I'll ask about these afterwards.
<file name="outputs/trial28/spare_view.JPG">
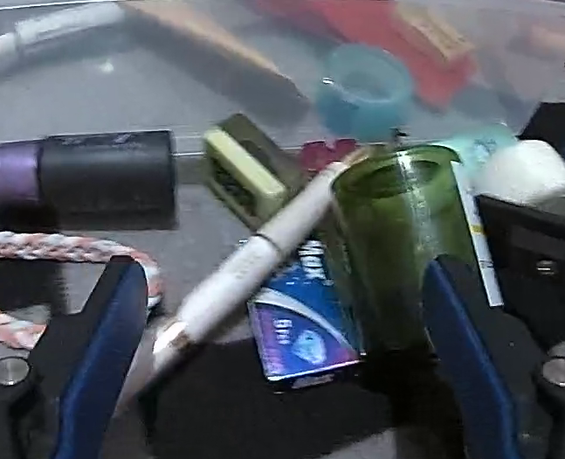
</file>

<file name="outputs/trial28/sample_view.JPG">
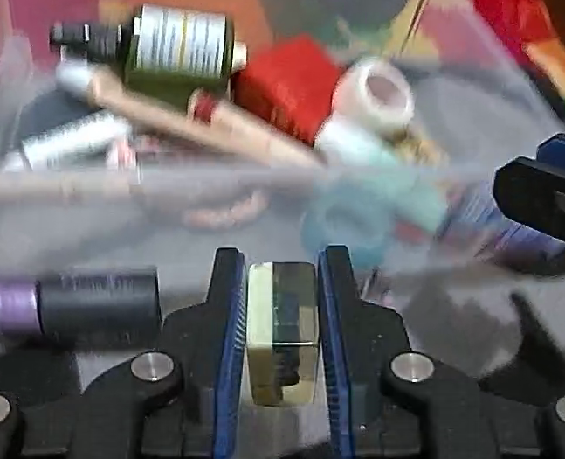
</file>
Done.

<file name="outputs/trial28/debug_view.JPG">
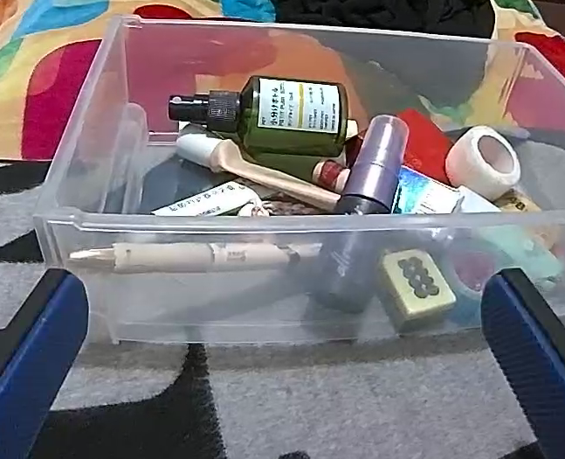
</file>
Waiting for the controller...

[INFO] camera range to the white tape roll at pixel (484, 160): 27.8 cm
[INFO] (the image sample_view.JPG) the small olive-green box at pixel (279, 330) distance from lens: 11.4 cm
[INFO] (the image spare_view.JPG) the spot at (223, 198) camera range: 18.3 cm
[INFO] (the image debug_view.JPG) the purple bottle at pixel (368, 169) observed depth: 22.6 cm
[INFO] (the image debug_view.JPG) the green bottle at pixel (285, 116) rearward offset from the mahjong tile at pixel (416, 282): 7.1 cm
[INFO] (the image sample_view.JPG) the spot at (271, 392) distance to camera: 13.2 cm
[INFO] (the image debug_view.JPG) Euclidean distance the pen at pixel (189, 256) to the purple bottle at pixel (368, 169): 9.5 cm
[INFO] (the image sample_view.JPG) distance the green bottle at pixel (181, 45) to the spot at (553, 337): 22.5 cm
